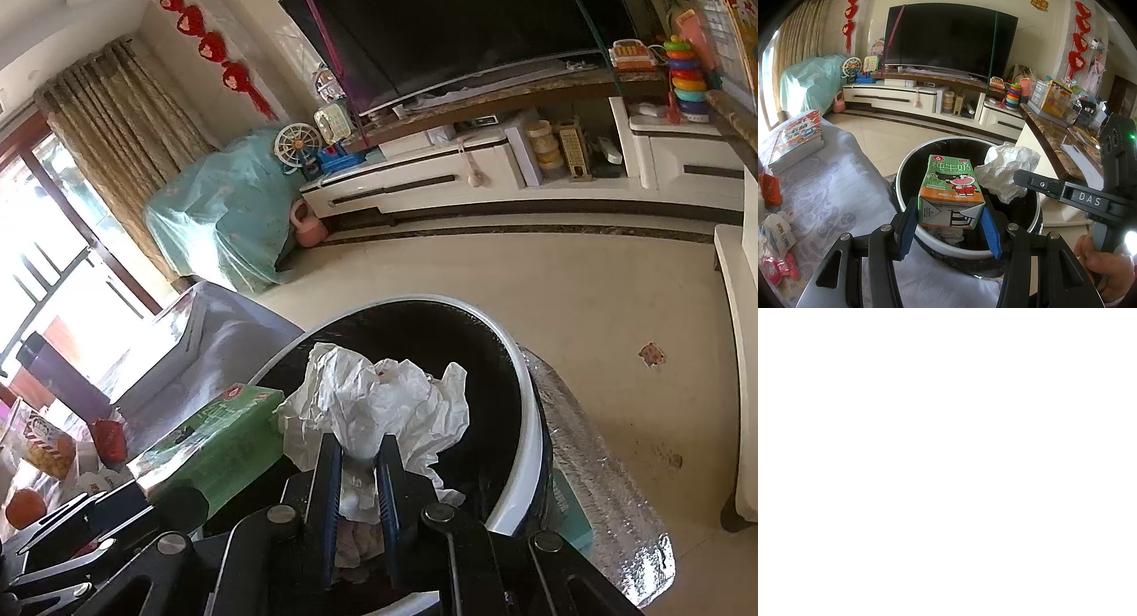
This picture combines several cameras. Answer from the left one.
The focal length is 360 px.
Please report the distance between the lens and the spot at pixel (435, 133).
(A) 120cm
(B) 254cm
A
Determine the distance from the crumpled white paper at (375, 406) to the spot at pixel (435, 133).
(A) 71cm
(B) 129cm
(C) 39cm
B
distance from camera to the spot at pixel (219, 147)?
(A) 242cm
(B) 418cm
A
